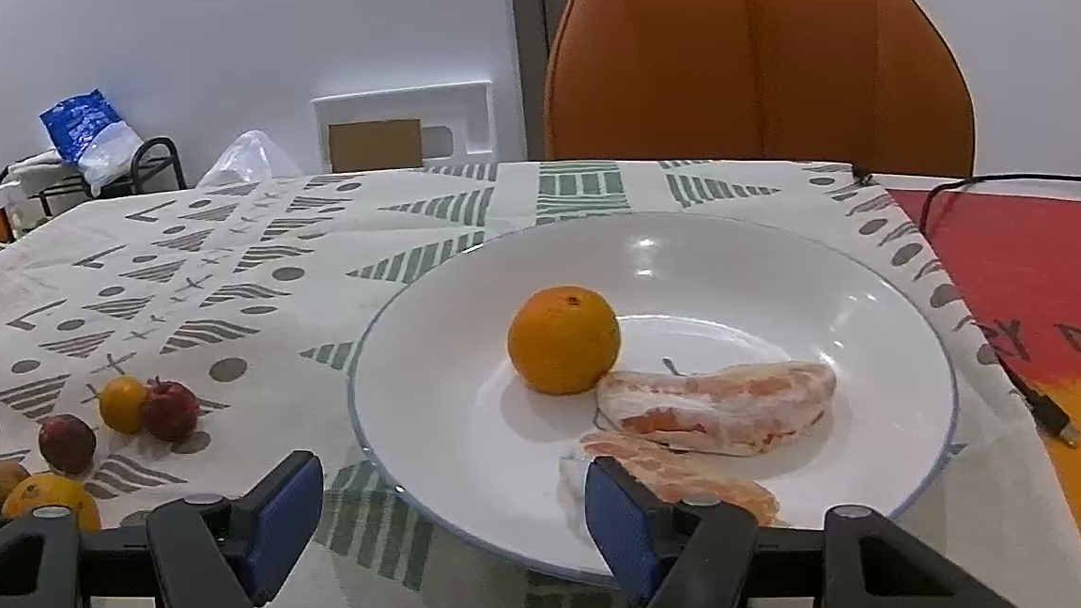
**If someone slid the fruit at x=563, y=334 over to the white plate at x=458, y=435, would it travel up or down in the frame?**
down

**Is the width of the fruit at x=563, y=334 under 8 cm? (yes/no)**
Yes.

